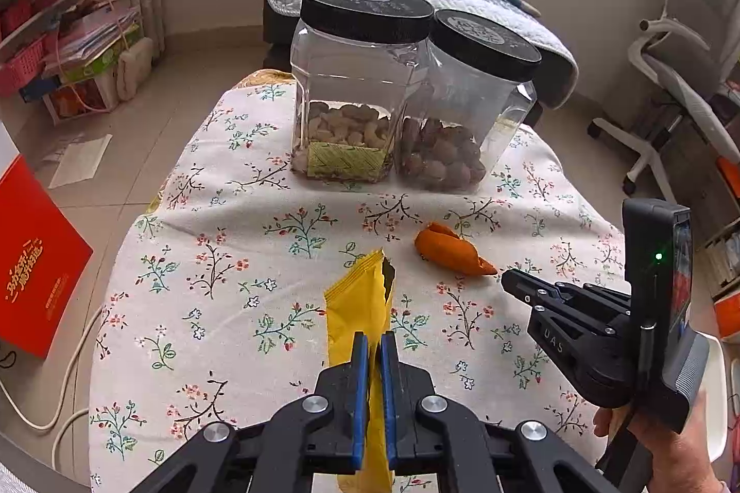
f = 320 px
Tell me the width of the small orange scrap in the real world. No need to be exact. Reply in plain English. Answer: Approximately 3 cm.
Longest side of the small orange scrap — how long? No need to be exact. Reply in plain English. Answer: It's 7 cm long.
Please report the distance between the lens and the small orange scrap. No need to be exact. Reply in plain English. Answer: Close to 25 cm.
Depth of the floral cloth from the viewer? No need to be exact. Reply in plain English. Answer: That's 20 cm.
